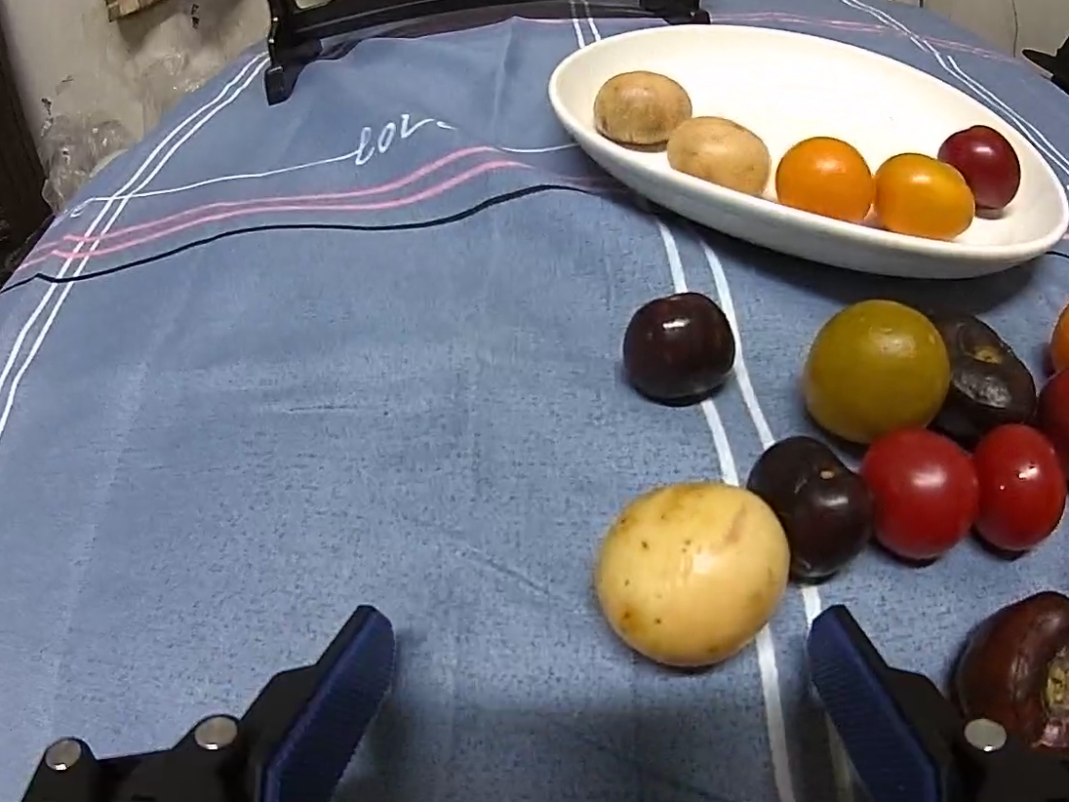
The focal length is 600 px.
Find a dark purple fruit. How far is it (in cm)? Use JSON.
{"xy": [677, 350], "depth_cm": 15.6}
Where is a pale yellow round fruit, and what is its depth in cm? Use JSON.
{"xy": [693, 562], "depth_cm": 10.4}
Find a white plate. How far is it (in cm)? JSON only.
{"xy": [791, 87], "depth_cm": 29.9}
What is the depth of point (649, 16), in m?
0.440
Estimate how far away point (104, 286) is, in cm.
20.8
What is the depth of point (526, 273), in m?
0.199
